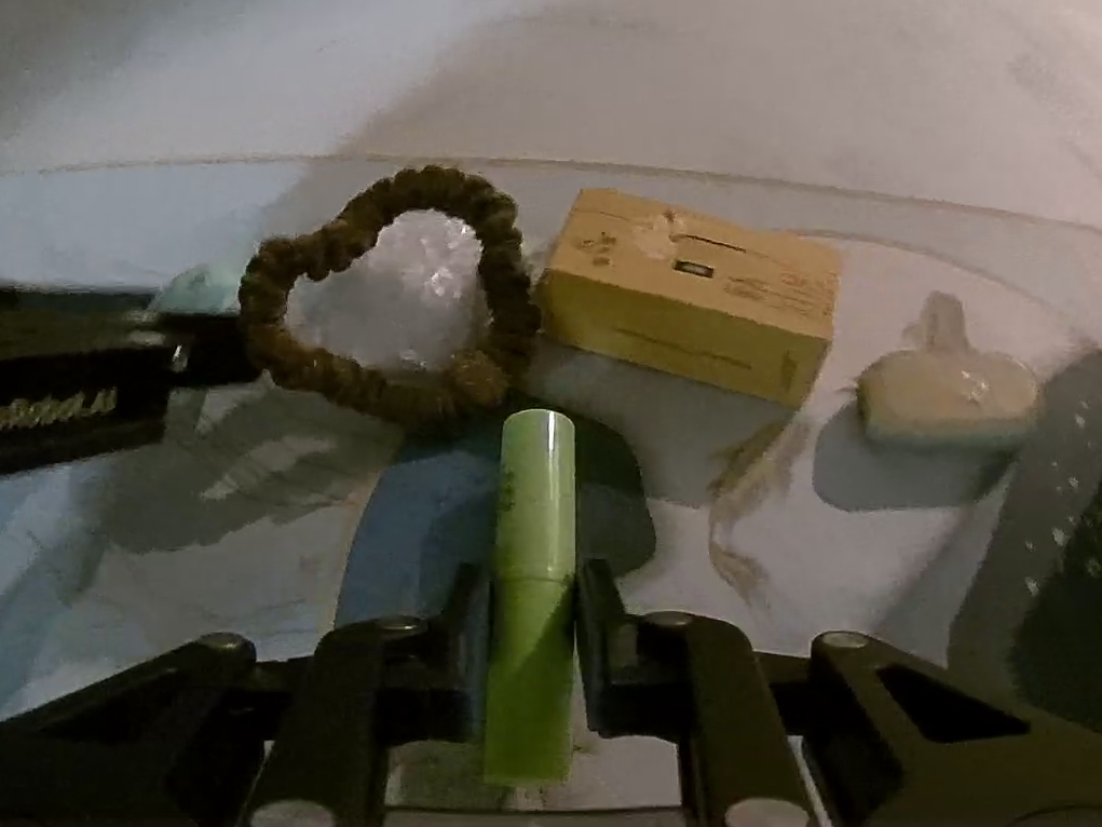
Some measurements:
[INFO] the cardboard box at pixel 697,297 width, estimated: 4.1 centimetres
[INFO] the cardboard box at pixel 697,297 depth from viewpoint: 18.4 centimetres
